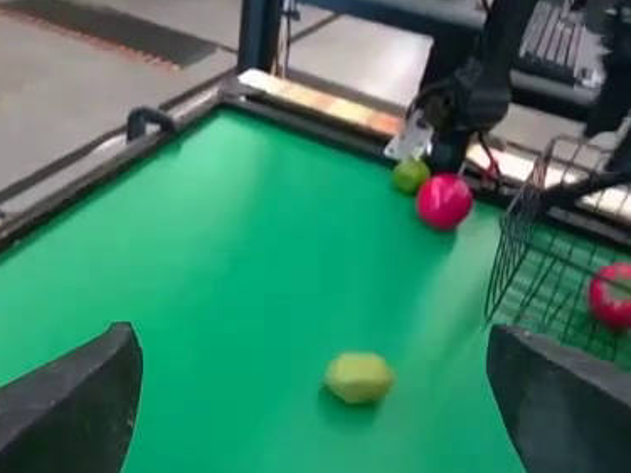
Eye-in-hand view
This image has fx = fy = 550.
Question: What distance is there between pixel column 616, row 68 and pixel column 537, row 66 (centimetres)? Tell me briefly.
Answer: ~64.7 cm

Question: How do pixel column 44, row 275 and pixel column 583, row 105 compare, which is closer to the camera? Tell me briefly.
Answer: The closer one is pixel column 44, row 275.

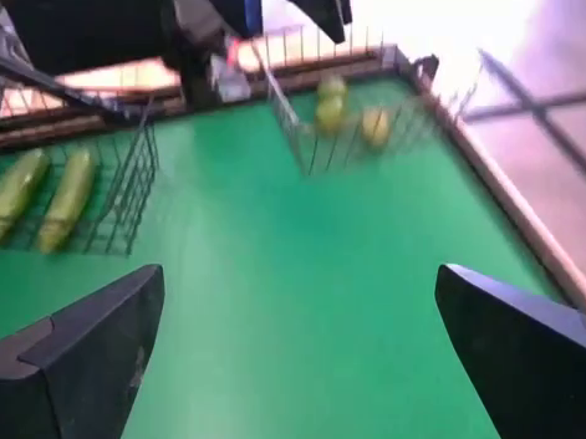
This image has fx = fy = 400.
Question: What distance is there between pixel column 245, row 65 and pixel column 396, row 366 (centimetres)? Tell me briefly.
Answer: ~59.0 cm

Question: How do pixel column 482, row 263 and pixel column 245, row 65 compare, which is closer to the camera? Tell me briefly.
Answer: The closer one is pixel column 482, row 263.

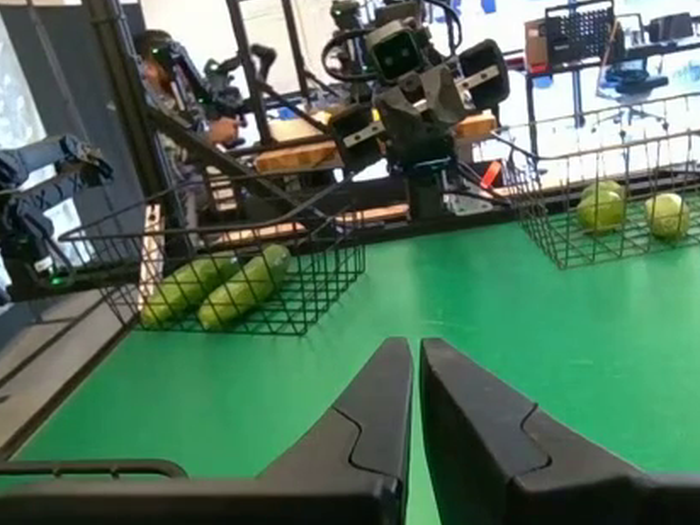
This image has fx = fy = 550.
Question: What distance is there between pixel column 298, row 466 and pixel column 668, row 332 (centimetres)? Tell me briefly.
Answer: ~44.6 cm

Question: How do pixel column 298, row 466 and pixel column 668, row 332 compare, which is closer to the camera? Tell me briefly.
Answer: The closer one is pixel column 298, row 466.

